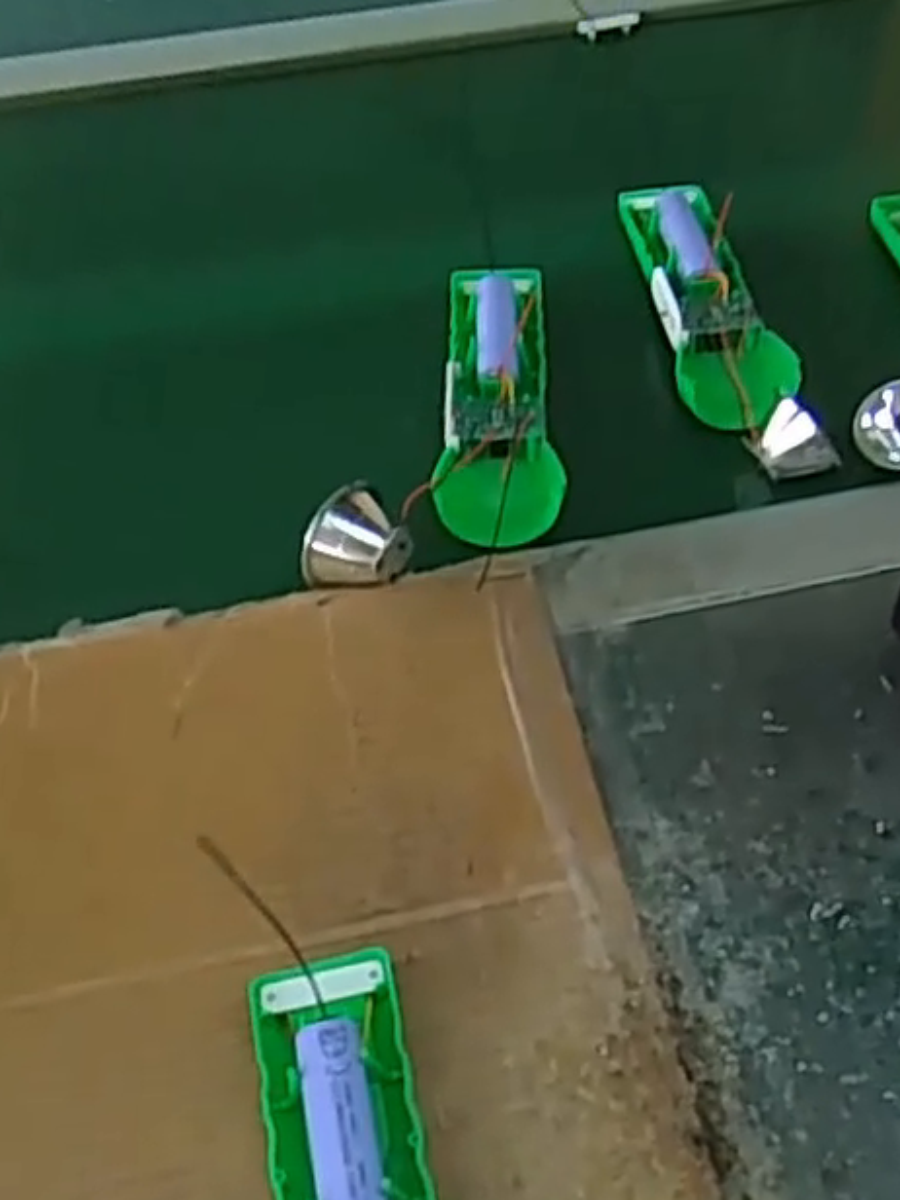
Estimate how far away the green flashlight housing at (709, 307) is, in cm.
55.3
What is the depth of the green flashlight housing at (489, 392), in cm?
52.5
